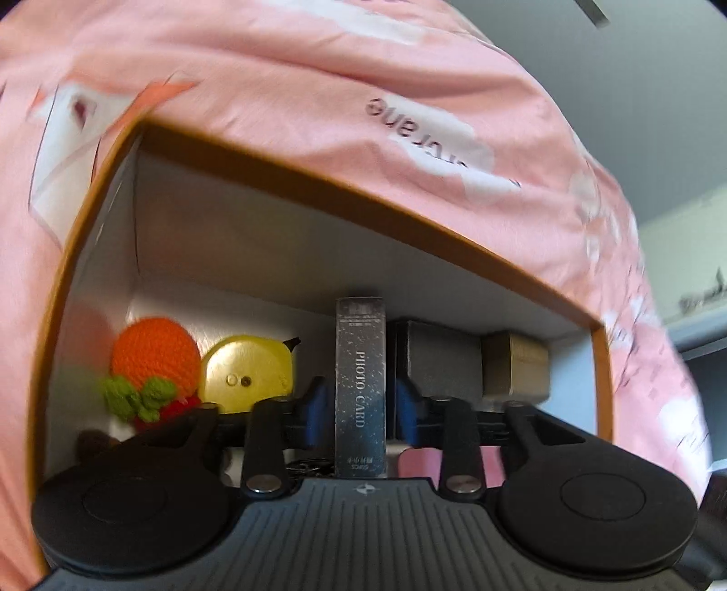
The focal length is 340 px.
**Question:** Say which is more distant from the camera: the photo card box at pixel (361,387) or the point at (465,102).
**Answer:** The point at (465,102).

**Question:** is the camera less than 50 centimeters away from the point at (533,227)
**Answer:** Yes.

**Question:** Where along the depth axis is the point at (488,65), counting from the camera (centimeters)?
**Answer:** Somewhere near 28.9 centimeters.

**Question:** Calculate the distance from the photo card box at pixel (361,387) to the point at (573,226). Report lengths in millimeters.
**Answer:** It's about 365 millimeters.

